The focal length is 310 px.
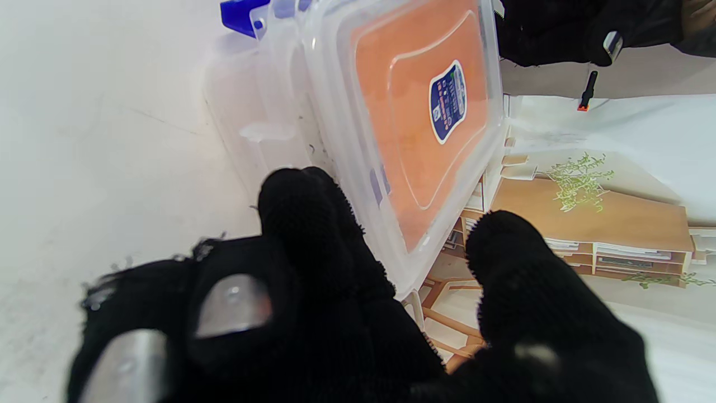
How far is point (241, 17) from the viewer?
127 mm

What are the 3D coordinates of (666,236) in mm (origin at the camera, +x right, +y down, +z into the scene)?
(580, 55, 546)

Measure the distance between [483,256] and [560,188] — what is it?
2.572ft

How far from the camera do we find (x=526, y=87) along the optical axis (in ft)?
2.941

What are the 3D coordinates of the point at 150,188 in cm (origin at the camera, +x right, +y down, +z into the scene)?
(-9.5, -0.9, 14.7)

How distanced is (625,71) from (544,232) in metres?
0.650

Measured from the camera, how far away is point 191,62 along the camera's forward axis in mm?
150

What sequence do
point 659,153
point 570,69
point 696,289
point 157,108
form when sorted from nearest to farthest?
point 157,108 < point 696,289 < point 659,153 < point 570,69

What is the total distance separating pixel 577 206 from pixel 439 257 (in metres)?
0.321

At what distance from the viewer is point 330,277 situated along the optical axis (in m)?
0.067

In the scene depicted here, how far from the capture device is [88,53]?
0.118 metres

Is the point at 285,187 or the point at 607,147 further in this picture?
the point at 607,147

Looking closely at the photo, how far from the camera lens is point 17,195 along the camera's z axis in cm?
10.9

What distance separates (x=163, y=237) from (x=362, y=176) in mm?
111

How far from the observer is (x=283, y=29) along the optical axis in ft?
0.365

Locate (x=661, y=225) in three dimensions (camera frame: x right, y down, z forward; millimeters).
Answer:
(598, 36, 572)

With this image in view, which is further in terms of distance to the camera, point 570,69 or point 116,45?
point 570,69

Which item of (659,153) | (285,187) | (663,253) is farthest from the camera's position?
(659,153)

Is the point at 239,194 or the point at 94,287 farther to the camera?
the point at 239,194

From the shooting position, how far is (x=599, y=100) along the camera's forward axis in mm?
817

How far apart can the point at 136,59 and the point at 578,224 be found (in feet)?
2.567

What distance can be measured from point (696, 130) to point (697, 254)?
35.7cm

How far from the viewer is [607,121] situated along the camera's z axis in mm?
762
